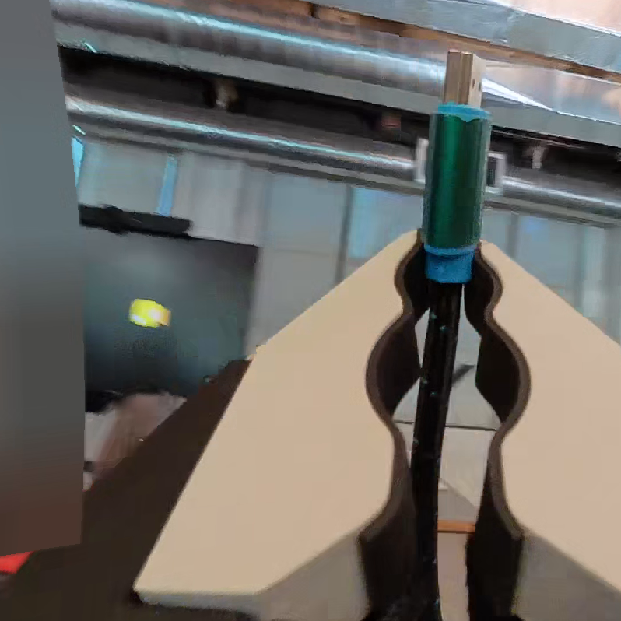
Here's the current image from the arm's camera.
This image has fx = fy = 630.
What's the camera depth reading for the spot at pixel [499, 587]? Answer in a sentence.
From where the picture was taken, the spot at pixel [499, 587] is about 7.2cm away.
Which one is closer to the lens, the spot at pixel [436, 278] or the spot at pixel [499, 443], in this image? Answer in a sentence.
Of the spot at pixel [436, 278] and the spot at pixel [499, 443], the lower depth value goes to the spot at pixel [499, 443].
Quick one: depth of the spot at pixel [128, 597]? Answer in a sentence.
The spot at pixel [128, 597] lies at roughly 6.9cm from the camera.
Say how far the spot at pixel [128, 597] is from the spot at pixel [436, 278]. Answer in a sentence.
Between the spot at pixel [128, 597] and the spot at pixel [436, 278], the distance is 7.8cm.
